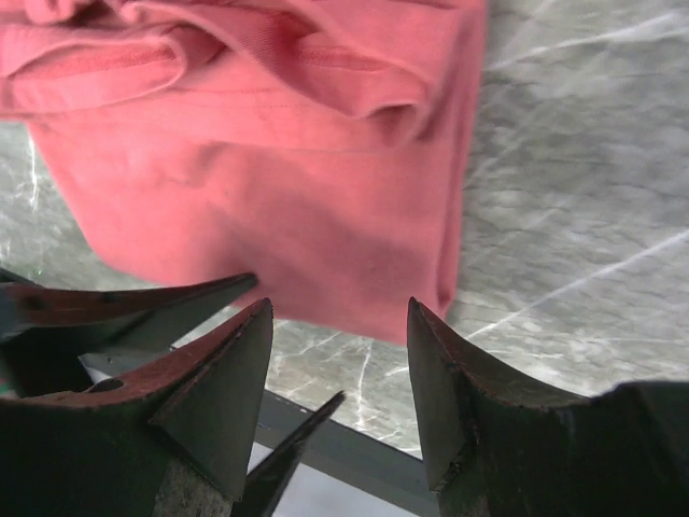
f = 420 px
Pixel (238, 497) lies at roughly 10.7 cm from the camera.
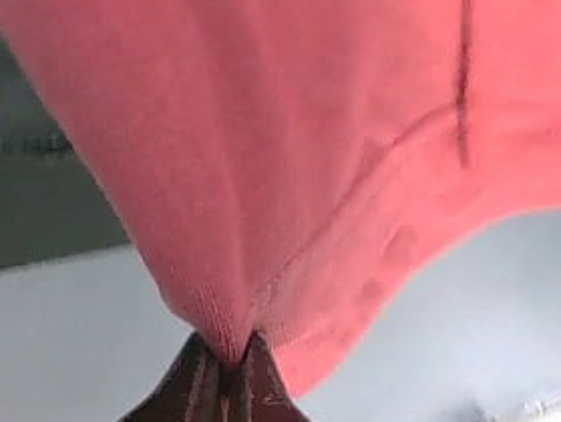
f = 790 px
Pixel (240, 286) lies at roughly 15.5 cm from the camera.
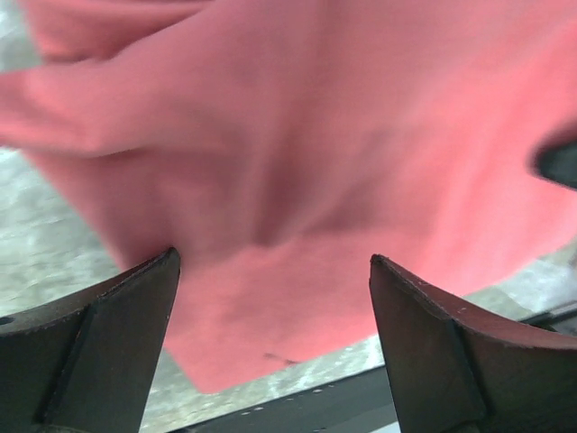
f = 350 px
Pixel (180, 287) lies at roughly 16.2 cm from the camera.
